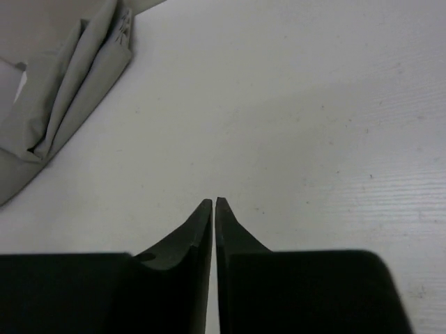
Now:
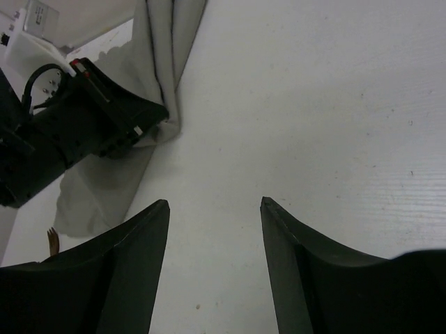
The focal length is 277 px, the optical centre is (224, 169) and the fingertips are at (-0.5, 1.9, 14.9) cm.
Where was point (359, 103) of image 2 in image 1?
[320, 114]
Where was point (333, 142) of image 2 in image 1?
[299, 151]
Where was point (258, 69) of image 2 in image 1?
[224, 85]
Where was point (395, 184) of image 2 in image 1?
[358, 187]
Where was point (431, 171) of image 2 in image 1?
[388, 173]
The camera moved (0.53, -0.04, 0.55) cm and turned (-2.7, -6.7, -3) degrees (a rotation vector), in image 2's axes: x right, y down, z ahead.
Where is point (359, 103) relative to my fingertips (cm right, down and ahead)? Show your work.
In image 1: (320, 114)
Lens distortion: small
Without the rotation = (320, 114) rotated by (2.7, 6.7, 3) degrees = (363, 103)
Disparity in x = 363 - 359 = 4 px, too small to triangulate
Estimated depth: about 24.8 cm
Right of the camera = (x - centre x) * depth / focal length = (359 - 224) * 24.8 / 277 = 12.1 cm
Down from the camera = (y - centre y) * depth / focal length = (103 - 169) * 24.8 / 277 = -5.9 cm
Offset = (right, down, depth) - fingertips = (12.1, -5.9, 24.8) - (-0.5, 1.9, 14.9) = (12.6, -7.8, 9.9) cm
If I closed now, would that point be between the fingertips? no
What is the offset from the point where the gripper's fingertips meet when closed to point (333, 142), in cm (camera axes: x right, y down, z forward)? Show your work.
In image 1: (299, 151)
Lens distortion: small
Without the rotation = (299, 151) rotated by (2.7, 6.7, 3) degrees = (337, 142)
Disparity in x = 337 - 333 = 4 px, too small to triangulate
Estimated depth: about 25.3 cm
Right of the camera = (x - centre x) * depth / focal length = (333 - 224) * 25.3 / 277 = 10.0 cm
Down from the camera = (y - centre y) * depth / focal length = (142 - 169) * 25.3 / 277 = -2.5 cm
Offset = (right, down, depth) - fingertips = (10.0, -2.5, 25.3) - (-0.5, 1.9, 14.9) = (10.5, -4.4, 10.4) cm
If I closed now, would that point be between the fingertips? no
